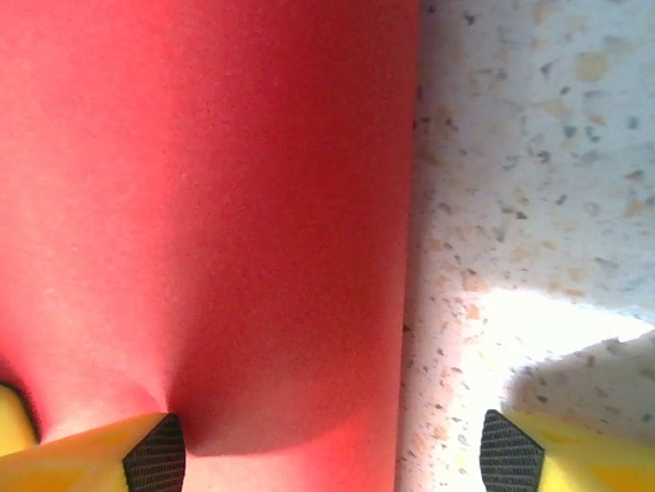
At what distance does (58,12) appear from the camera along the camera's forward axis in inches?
2.70

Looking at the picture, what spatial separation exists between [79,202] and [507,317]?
0.077m

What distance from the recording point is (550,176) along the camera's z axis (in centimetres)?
7.5

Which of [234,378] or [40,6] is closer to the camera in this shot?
[40,6]

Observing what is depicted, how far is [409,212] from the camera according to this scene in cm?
9.6

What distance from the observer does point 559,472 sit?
6.5 centimetres

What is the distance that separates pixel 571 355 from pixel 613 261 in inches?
0.75

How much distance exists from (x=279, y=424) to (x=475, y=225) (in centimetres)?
5.2

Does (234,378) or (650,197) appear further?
(234,378)

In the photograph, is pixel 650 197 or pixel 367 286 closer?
pixel 650 197

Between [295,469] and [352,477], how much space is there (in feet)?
0.045

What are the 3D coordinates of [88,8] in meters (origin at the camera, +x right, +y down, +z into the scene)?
(-0.034, -0.034, 0.068)

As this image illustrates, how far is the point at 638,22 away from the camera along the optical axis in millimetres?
61

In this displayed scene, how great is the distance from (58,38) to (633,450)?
104 millimetres

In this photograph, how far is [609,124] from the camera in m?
0.067

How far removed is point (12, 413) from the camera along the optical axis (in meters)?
0.091

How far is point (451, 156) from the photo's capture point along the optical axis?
8.6 cm

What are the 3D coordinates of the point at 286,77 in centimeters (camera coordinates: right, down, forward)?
(-0.6, -2.4, 7.0)

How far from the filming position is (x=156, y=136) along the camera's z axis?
0.074 m

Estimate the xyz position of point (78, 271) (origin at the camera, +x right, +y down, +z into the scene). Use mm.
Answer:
(-43, 4, 83)

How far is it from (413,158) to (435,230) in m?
0.014
